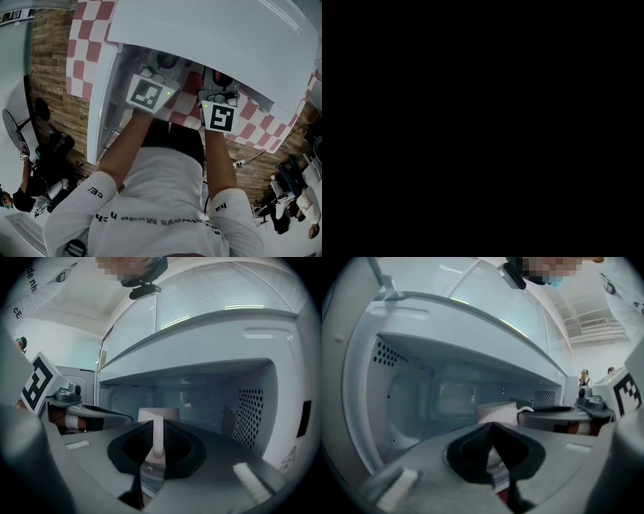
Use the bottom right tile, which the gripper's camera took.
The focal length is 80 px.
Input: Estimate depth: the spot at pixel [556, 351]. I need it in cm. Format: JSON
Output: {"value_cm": 107.2}
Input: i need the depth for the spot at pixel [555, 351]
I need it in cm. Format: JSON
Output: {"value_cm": 105.6}
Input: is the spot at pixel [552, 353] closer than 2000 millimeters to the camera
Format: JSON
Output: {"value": true}
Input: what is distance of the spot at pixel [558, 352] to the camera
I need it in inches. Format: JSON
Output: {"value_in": 43.9}
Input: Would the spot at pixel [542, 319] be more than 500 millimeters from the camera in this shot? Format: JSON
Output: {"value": true}
